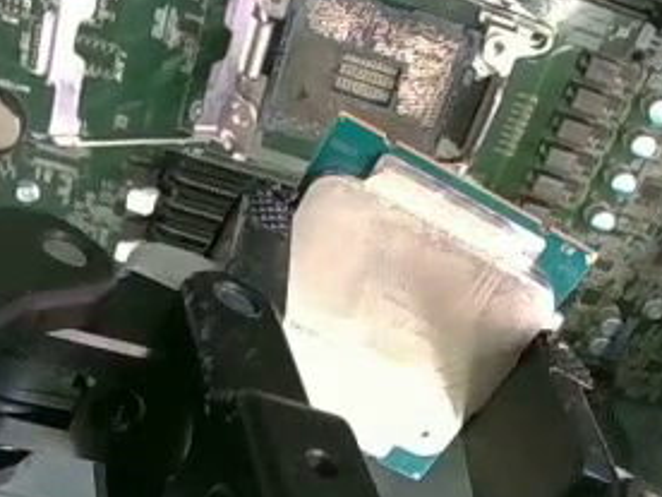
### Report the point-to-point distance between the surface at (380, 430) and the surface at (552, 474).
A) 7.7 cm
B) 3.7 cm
B

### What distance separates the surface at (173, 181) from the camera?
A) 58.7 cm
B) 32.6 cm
B

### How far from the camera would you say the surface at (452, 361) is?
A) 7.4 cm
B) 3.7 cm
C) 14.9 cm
C

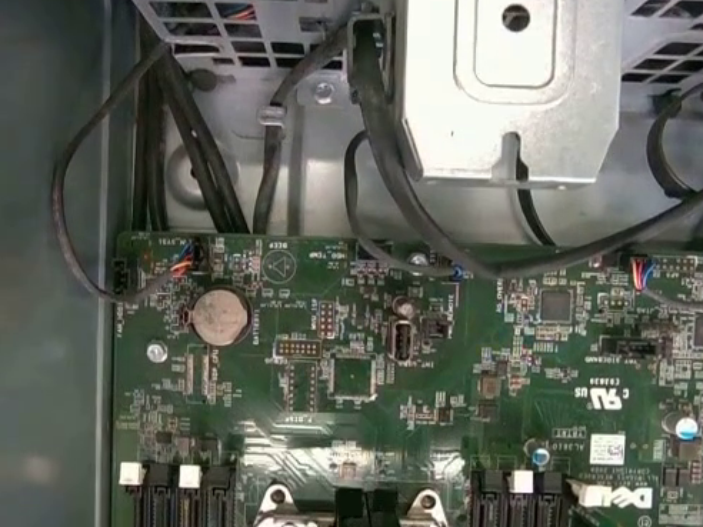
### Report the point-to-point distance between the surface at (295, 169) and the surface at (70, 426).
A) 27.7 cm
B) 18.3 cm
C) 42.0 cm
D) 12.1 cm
D

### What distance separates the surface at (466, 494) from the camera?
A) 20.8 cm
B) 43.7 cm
A

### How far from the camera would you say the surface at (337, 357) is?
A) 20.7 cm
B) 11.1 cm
A

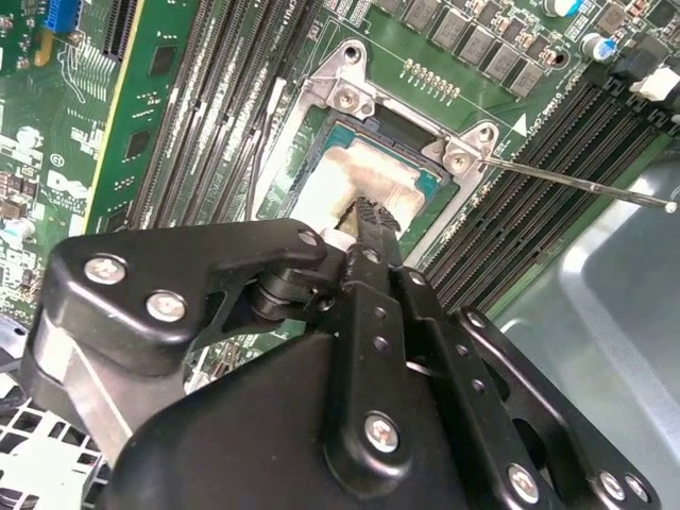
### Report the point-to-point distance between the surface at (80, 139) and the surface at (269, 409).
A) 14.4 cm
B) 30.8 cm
A

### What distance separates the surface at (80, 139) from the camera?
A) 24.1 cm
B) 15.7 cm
B

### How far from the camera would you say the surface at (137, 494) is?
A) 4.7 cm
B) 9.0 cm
A

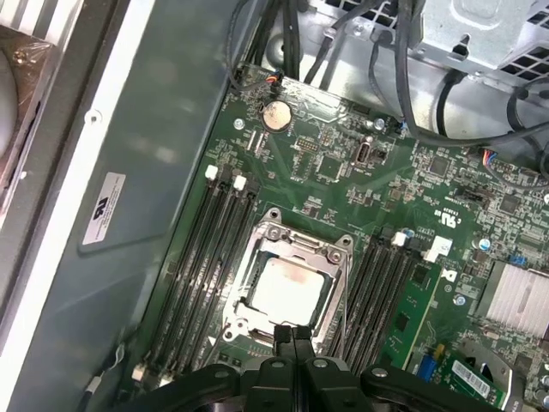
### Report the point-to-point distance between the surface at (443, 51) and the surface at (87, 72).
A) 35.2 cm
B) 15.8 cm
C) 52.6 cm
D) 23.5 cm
B

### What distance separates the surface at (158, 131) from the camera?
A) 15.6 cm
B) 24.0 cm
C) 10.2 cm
A

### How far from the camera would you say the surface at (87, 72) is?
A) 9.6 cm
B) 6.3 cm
A

